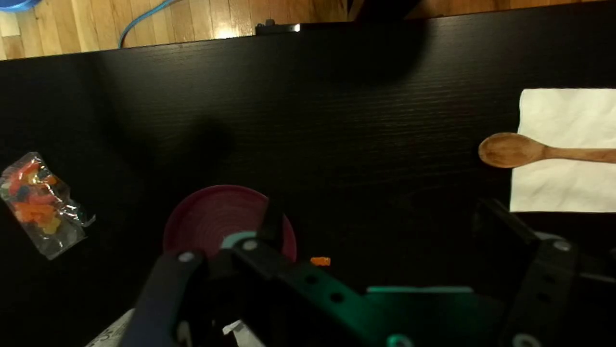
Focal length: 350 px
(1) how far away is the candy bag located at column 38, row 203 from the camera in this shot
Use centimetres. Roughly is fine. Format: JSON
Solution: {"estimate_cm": 51}
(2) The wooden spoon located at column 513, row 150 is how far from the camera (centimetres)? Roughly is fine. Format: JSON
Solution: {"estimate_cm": 47}
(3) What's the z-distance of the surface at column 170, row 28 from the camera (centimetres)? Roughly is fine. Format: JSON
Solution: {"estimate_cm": 143}
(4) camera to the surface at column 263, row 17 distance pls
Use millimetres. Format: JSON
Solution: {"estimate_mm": 1413}
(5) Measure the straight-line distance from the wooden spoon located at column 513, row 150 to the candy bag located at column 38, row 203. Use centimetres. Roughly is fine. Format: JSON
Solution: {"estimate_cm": 66}
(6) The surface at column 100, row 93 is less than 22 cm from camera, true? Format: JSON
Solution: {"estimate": false}
